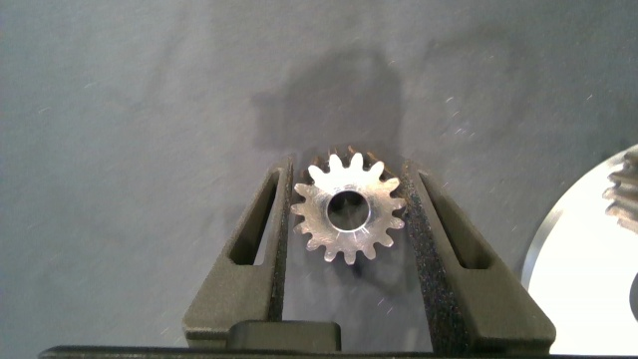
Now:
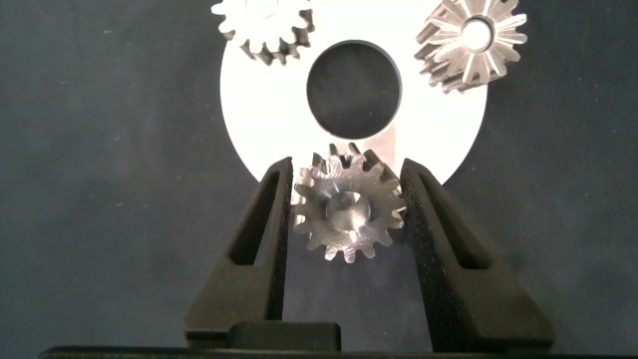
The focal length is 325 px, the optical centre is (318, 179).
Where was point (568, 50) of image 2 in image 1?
out of view
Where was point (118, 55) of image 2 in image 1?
[448, 131]
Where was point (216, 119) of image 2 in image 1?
[514, 244]
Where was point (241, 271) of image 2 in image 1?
on the gripper
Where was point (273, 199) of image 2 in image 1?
on the gripper
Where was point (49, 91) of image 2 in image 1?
[346, 135]
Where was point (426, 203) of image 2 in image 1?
on the gripper
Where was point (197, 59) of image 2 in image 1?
[532, 175]
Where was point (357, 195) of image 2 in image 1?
moved
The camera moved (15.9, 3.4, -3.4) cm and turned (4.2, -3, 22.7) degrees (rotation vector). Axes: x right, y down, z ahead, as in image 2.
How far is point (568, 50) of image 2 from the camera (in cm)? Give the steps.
Match in image 1: out of view, so can't triangulate
Estimated depth ≈ 17.0 cm
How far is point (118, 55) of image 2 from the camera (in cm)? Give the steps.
Match in image 1: (448, 131)
Lens distortion: small
Without the rotation = (448, 131) rotated by (-4.2, 3, -22.7) degrees = (441, 104)
Shift in x = 441 − 118 = 323 px
Pixels from centre = 441 − 318 = 123 px
Depth = (focal length × move right − pixels from centre × move ahead) ÷ shift = (325 × 15.9 − 123 × (-3.4)) ÷ 323 = (5167.5 − (-418.2)) ÷ 323 = 5585.7 ÷ 323 = 17.3 cm
